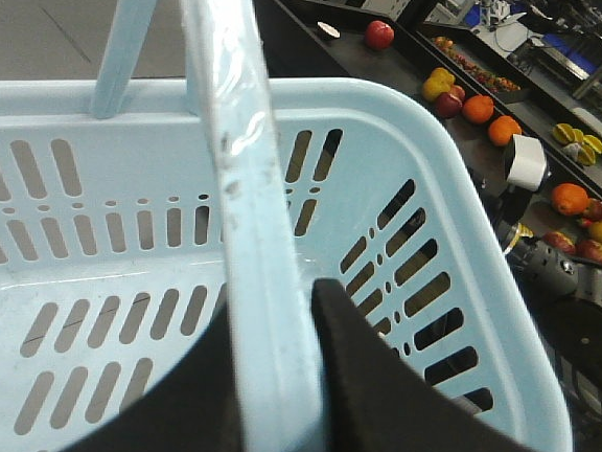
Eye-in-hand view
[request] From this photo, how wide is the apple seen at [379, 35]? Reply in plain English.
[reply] Just about 0.3ft.
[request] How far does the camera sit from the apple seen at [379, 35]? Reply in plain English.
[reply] The depth is 5.4ft.
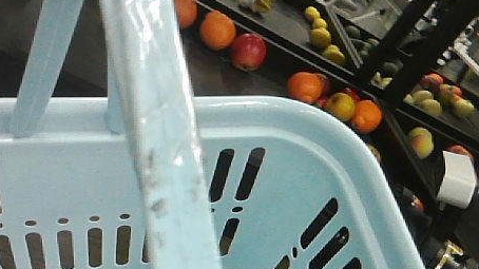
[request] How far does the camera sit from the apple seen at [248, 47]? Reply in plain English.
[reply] The depth is 4.6ft.
